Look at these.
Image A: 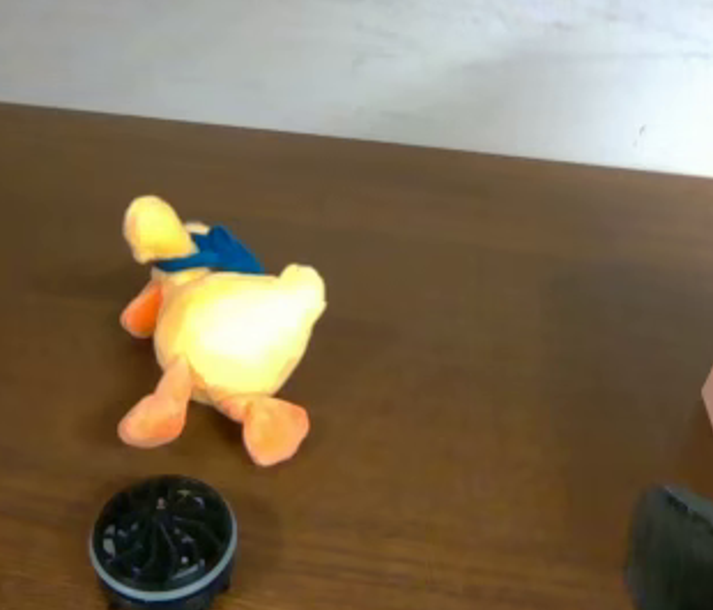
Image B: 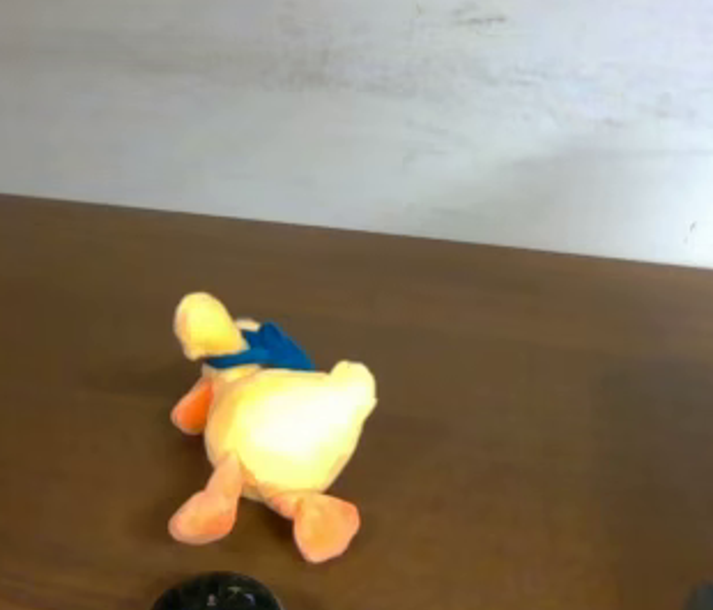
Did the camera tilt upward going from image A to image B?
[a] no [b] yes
[b]
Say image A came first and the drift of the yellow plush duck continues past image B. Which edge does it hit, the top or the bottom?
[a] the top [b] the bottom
[b]
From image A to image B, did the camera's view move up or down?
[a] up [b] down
[a]
